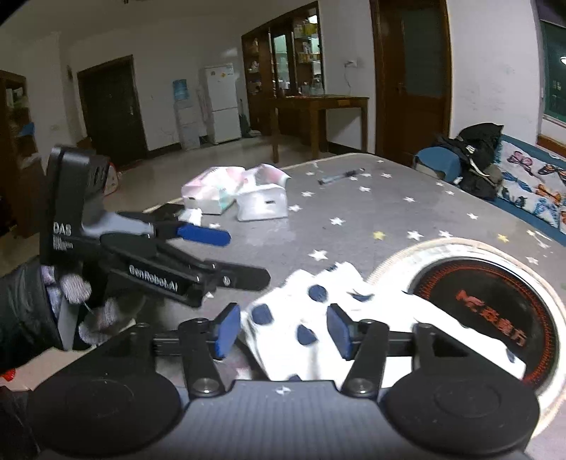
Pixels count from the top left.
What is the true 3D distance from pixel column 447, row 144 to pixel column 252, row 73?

Roughly 161.8 inches.

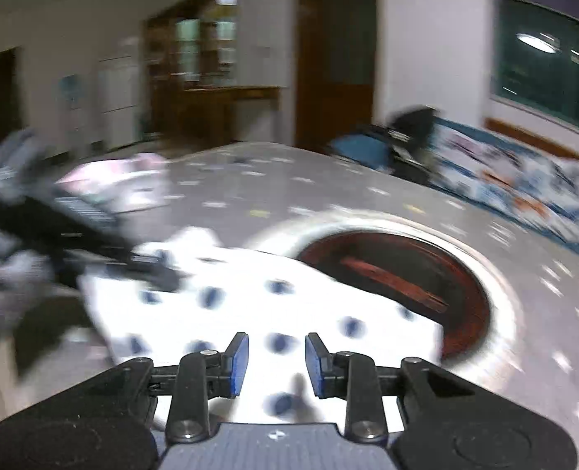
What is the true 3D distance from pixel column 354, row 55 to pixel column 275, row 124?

Roughly 42.1 inches.

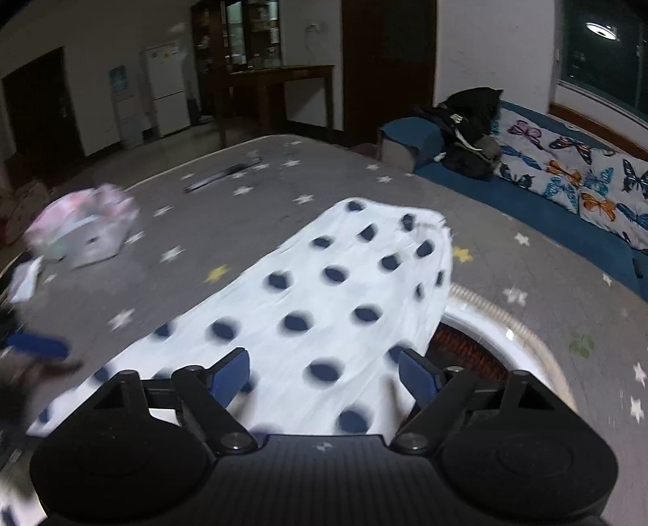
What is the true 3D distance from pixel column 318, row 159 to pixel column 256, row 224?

Roughly 8.8 inches.

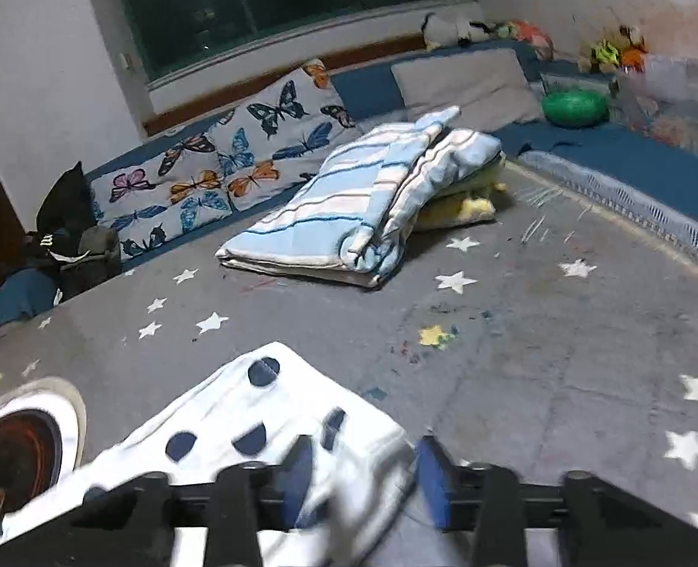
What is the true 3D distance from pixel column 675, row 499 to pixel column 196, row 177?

Roughly 73.1 inches.

